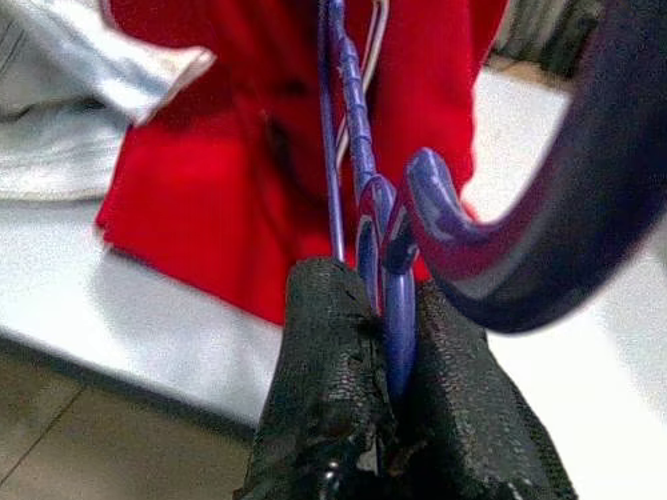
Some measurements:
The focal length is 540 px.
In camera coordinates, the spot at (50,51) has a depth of 9.5 in.
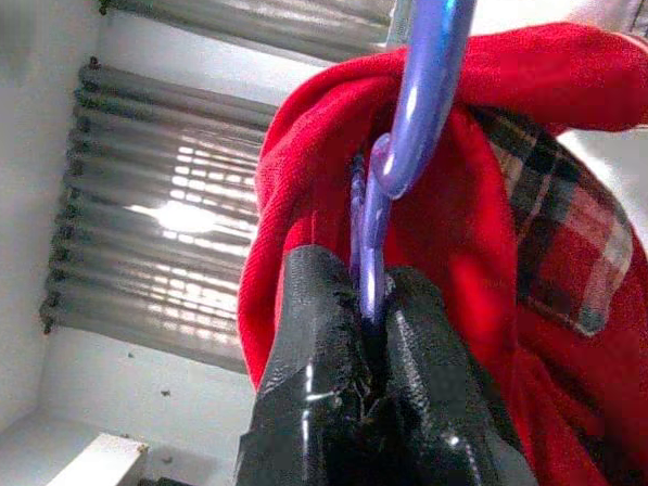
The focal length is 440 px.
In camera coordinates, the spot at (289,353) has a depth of 2.5 in.
